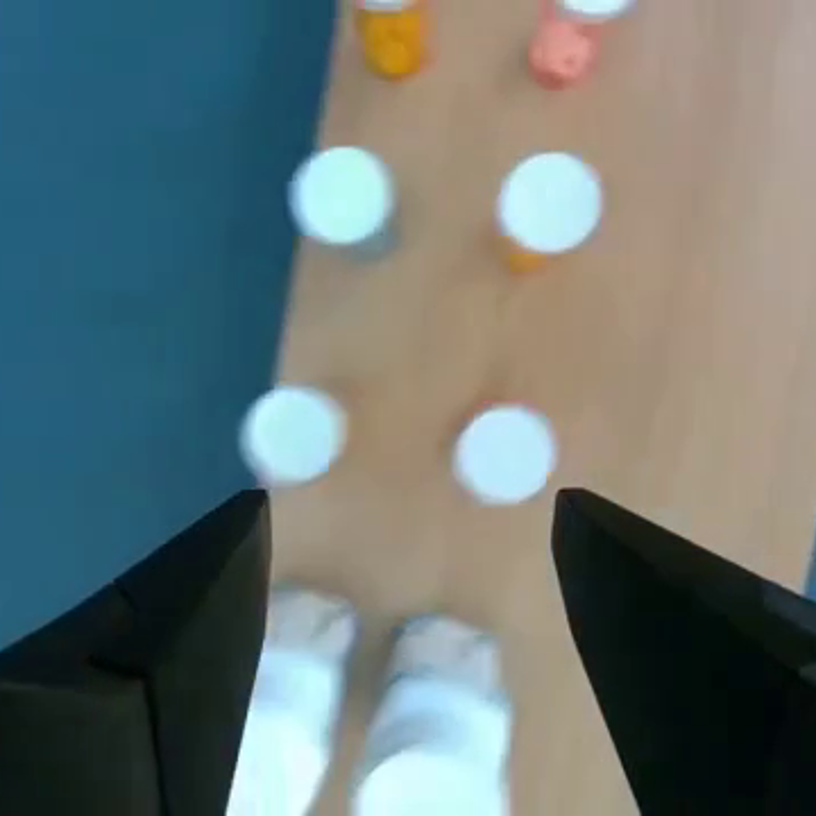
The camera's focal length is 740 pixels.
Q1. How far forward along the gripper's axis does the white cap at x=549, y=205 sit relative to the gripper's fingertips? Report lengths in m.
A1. 0.108 m or so.

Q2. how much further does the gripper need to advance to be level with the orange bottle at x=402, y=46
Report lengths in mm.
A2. 166 mm along the approach axis.

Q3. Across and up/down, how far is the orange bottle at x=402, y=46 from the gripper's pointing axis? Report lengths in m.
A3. The gripper should go 0.003 m right and 0.081 m up.

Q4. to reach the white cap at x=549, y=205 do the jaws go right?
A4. yep

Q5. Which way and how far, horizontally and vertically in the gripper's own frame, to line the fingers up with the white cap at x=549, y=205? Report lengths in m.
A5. Aligning the claw with the white cap at x=549, y=205 in the end effector's frame takes 0.040 m right and 0.036 m up.

